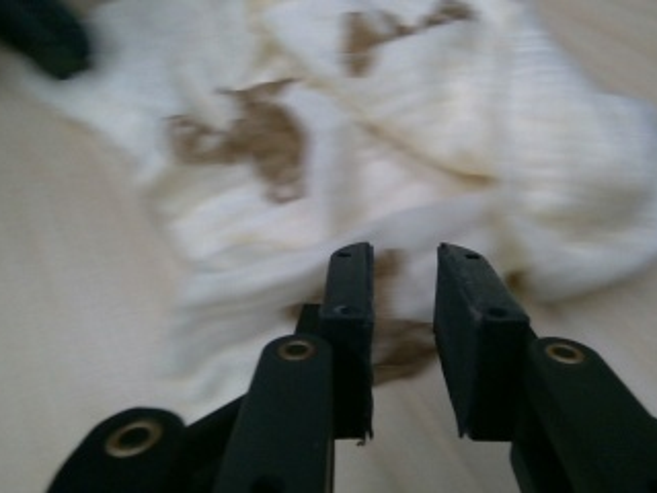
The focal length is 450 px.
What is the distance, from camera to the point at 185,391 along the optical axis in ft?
0.472

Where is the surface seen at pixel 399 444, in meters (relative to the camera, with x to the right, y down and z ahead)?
(0.021, 0.057, 0.128)

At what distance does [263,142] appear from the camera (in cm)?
18.4

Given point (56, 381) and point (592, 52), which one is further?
point (592, 52)

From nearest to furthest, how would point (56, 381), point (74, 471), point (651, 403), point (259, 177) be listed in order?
point (74, 471), point (651, 403), point (56, 381), point (259, 177)

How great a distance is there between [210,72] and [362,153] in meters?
0.086

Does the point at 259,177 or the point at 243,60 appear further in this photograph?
the point at 243,60

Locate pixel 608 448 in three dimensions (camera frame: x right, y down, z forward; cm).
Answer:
(3.2, 2.3, 4.8)

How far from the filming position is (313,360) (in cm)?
6.7

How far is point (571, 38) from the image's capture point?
7.56 inches

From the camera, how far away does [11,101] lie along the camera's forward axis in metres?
0.218

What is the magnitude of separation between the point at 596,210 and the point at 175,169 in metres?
0.158

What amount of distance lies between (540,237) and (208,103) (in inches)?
5.81

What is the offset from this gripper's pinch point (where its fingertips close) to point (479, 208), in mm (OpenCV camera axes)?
(33, -19, 32)

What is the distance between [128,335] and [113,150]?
0.277ft

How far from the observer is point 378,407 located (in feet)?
0.437

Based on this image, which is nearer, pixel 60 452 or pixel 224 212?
pixel 60 452

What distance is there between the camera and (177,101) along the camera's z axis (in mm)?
203

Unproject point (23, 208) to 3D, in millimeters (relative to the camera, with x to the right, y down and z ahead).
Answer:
(-122, -15, 187)

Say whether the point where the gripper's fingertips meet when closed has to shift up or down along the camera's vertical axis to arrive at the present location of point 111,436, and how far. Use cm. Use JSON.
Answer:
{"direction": "down", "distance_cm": 1.8}

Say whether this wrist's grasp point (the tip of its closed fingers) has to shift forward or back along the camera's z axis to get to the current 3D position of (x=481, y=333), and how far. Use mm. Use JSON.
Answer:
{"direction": "back", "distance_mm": 41}

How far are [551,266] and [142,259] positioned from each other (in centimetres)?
14.3

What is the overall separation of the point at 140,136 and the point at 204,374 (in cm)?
11.0

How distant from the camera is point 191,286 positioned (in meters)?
0.160

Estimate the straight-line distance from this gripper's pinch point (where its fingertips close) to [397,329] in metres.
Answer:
0.023

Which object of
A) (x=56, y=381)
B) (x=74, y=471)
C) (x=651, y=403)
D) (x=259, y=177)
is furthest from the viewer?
(x=259, y=177)

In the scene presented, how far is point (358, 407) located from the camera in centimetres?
7.5
